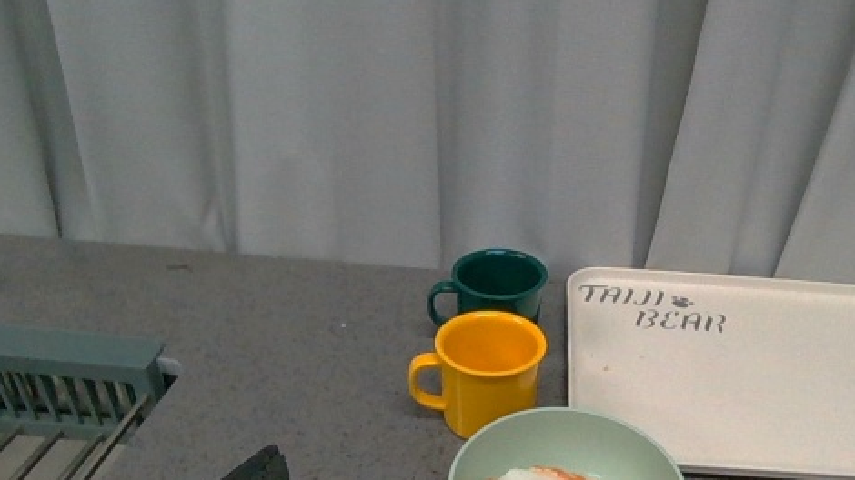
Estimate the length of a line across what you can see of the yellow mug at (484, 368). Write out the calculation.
True span ≈ 9.2 cm
Opposite edges: (444, 417), (526, 319)
Apparent span = √((526 - 444)² + (417 - 319)²) = 128 px
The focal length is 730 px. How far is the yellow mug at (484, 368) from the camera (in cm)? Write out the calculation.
Depth = focal length × true span / apparent span = 730 × 9.2 / 128 = 52.5 cm
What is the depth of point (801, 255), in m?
0.700
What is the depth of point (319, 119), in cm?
66.1
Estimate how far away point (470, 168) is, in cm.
68.8
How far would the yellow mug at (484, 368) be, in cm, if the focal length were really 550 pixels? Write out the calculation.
Depth = focal length × true span / apparent span = 550 × 9.2 / 128 = 39.5 cm
